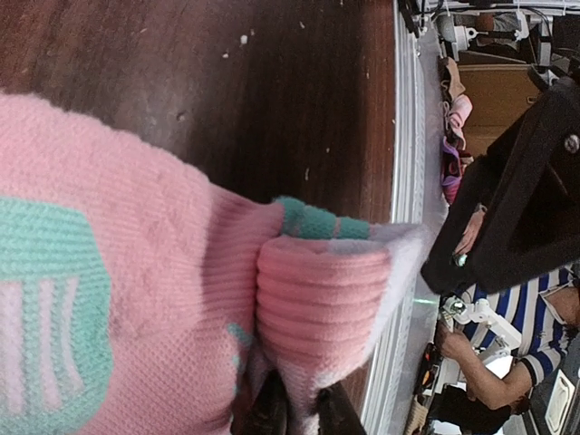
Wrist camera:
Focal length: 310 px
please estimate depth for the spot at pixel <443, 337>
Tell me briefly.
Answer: The spot at pixel <443, 337> is at a depth of 0.864 metres.
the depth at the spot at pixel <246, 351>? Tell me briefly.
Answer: From the lens, the spot at pixel <246, 351> is about 0.083 metres away.
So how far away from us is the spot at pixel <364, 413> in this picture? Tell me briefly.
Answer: The spot at pixel <364, 413> is at a depth of 0.238 metres.
